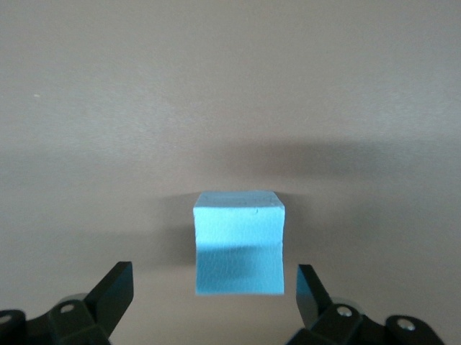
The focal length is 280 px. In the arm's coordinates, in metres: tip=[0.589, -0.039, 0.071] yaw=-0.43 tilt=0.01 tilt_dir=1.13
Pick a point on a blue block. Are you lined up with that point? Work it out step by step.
Blue block: pixel (239, 224)
Going straight down, the gripper lands at: (215, 276)
Gap right in the image ≈ 0.015 m
Gap up in the image ≈ 0.032 m
Image right, in the arm's axes = (cos(yaw), sin(yaw)) = (cos(-0.43), sin(-0.43)) = (0.909, -0.417)
Image up, in the arm's axes = (-sin(yaw), cos(yaw)) = (0.417, 0.909)
Move = gap right · image right + gap up · image up = 0.015 · (0.909, -0.417) + 0.032 · (0.417, 0.909) = (0.027, 0.023) m
Goal = tip + move = (0.589, -0.039) + (0.027, 0.023) = (0.616, -0.016) m
Length of the move = √(0.027² + 0.023²) = 0.035 m
Lined up (within 0.02 m)? 0.035 ≥ 0.02, so no
